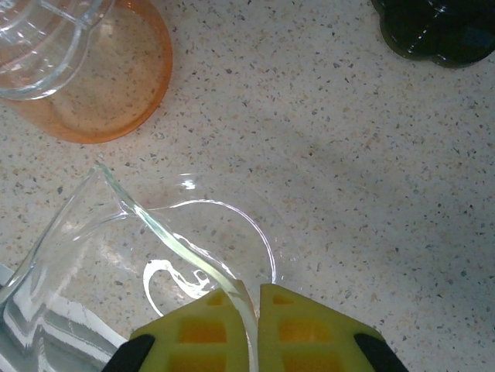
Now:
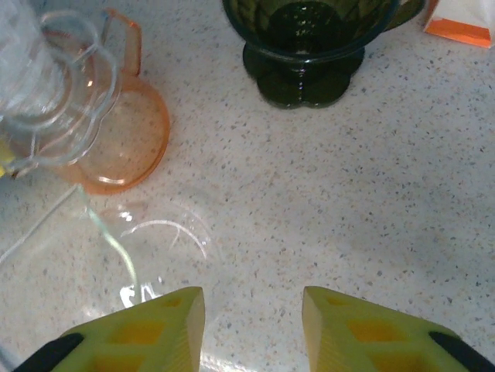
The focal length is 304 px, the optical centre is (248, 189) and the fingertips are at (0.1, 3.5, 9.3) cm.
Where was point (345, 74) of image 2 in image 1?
[489, 32]
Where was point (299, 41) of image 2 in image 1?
out of view
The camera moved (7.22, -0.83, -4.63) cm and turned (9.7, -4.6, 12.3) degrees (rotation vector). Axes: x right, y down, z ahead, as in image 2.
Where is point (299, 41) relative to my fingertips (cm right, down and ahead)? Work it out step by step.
In image 1: out of view, so can't triangulate
Depth ≈ 24.1 cm
Right of the camera = (x − centre x) × depth / focal length = (299 − 248) × 24.1 / 304 = 4.0 cm
Down from the camera = (y − centre y) × depth / focal length = (41 − 189) × 24.1 / 304 = -11.7 cm
From the fingertips = (right, down, depth) − fingertips = (4.0, -11.7, 24.1) − (0.1, 3.5, 9.3) = (3.9, -15.2, 14.8) cm
Would the fingertips close on that exact spot? no
